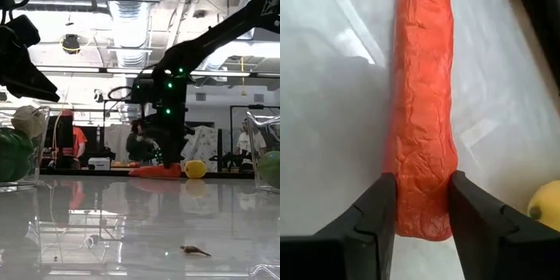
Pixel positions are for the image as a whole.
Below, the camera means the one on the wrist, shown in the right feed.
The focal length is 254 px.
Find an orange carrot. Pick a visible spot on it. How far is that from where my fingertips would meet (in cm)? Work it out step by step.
Where the fingertips would meet: pixel (421, 185), depth: about 10.9 cm
Orange carrot: pixel (421, 125), depth: about 9.9 cm
Ahead = object depth - fingertip depth = 9.9 - 10.9 = -1.0 cm
Right of the fingertips: about -0.1 cm
Down from the fingertips: about -2.5 cm
Total distance = sqrt(ahead^2 + right^2 + down^2) = sqrt((-1.0)^2 + (-0.1)^2 + (-2.5)^2) = 2.7 cm
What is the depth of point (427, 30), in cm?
10.3
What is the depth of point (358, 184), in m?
0.126
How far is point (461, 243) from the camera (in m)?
0.085
